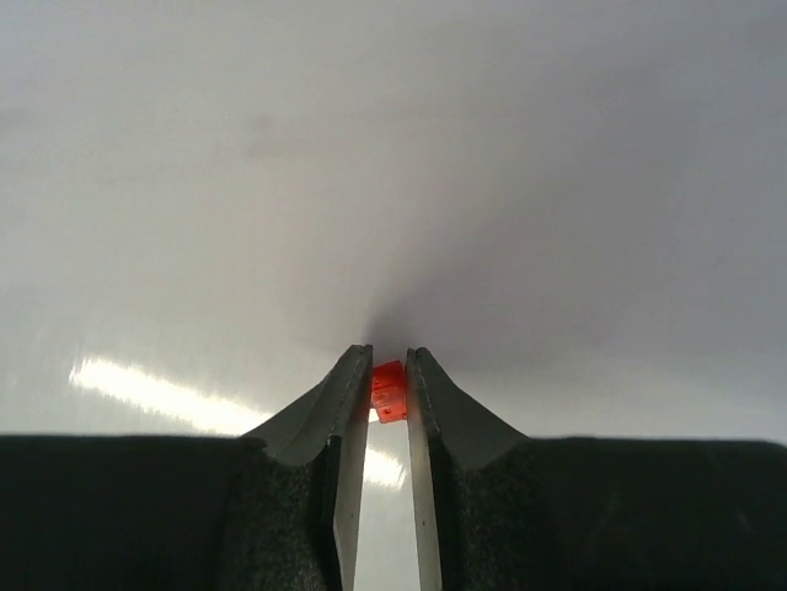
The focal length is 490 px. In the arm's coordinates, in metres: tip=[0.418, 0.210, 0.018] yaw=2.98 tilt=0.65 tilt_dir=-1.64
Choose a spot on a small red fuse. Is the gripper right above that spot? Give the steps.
Small red fuse: at (389, 382)
Going straight down, the gripper lands at: (379, 353)
Error right in the image ≈ 0.003 m
Error up in the image ≈ -0.008 m
Image right, in the arm's axes = (cos(yaw), sin(yaw)) = (cos(2.98), sin(2.98)) = (-0.987, 0.161)
Image up, in the arm's axes = (-sin(yaw), cos(yaw)) = (-0.161, -0.987)
Move = error right × image right + error up × image up = 0.003 × (-0.987, 0.161) + (-0.008) × (-0.161, -0.987) = (-0.002, 0.008) m
Target = tip + move = (0.418, 0.210) + (-0.002, 0.008) = (0.416, 0.218) m
Distance to move = √((-0.002)² + 0.008²) = 0.008 m
Lined up (within 0.02 m)? 0.008 < 0.02, so yes
